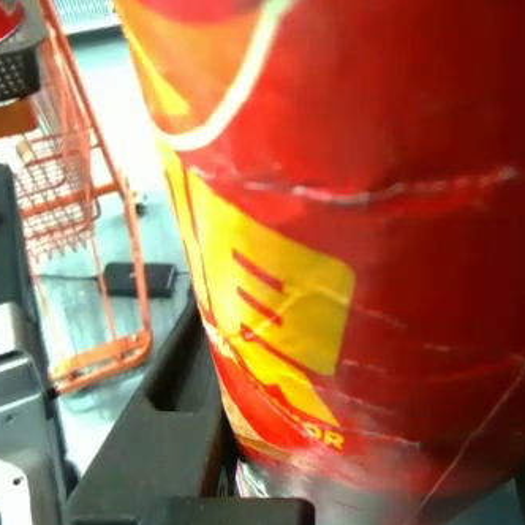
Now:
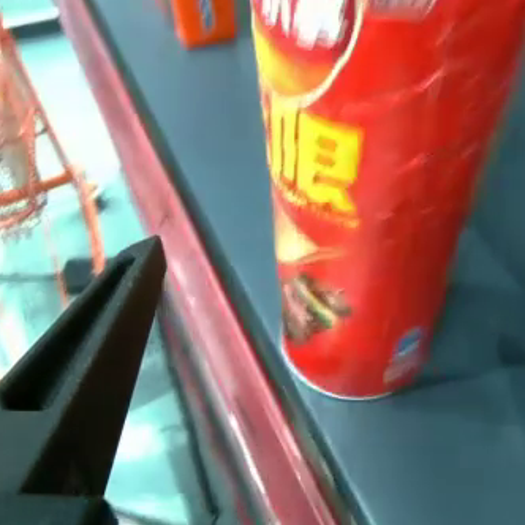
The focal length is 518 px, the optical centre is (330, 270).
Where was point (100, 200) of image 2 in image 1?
[140, 205]
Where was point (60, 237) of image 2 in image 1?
[101, 241]
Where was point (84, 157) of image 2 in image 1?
[127, 164]
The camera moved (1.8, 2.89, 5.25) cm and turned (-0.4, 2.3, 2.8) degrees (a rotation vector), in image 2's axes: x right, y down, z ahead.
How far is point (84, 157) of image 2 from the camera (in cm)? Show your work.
Same point in image 1: (127, 164)
Lens distortion: small
With the camera's turn undone = (127, 164) rotated by (0.4, -2.3, -2.8) degrees = (97, 169)
Parallax in x = 97 - 84 = 13 px
Pixels from centre = 97 - 330 = -233 px
Depth = (focal length · move right - pixels from centre · move ahead) / parallax = (518 · 1.8 - (-233) · 5.25) / 13 = (932.4 - (-1223.25)) / 13 = 2155.65 / 13 = 165.8 cm
